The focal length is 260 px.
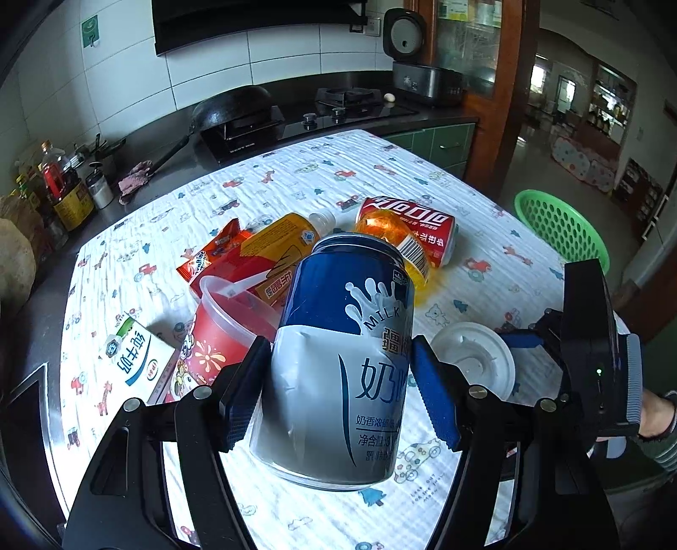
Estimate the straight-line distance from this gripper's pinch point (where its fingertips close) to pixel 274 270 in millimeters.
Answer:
134

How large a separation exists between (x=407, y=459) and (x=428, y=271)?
0.588ft

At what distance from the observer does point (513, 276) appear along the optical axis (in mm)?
296

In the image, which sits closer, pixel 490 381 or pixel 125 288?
pixel 490 381

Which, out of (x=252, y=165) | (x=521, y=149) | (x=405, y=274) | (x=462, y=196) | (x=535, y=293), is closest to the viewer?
(x=405, y=274)

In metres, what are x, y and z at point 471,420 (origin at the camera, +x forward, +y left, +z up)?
(0.064, -0.040, -0.046)

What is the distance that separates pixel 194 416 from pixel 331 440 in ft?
0.153

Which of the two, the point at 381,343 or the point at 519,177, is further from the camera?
the point at 519,177

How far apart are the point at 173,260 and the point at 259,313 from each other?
8.46 inches

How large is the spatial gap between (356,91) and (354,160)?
63.0 cm

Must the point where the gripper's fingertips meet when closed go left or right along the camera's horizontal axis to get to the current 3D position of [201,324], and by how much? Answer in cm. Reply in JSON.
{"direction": "left", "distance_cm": 9.0}

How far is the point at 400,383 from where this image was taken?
97 mm

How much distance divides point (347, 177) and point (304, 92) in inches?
32.32

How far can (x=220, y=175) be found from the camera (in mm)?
491

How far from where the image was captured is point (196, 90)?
71.1cm

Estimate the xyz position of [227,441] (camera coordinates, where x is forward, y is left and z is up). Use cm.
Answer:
(6.3, 3.5, -5.2)

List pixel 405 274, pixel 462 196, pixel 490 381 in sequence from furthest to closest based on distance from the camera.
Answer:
1. pixel 462 196
2. pixel 490 381
3. pixel 405 274

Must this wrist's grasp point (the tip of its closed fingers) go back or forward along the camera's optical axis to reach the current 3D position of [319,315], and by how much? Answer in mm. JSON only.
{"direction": "back", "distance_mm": 30}

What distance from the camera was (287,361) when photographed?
9.3 cm

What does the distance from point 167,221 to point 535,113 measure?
6710 mm

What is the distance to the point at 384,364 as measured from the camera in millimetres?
94

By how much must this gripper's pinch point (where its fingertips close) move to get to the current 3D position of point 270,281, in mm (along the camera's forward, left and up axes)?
(112, 66, 27)

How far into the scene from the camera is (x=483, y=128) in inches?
38.33

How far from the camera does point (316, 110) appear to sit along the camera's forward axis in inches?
33.18

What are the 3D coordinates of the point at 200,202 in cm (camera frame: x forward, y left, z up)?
(42.6, 26.3, 13.3)

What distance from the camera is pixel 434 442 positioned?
0.591ft

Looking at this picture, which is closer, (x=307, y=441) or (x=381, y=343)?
(x=307, y=441)
